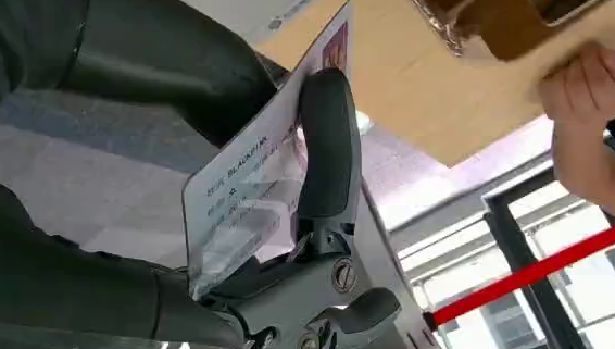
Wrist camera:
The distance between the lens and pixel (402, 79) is 0.5m.
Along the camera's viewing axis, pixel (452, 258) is 3.9m out.
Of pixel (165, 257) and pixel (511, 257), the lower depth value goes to pixel (165, 257).
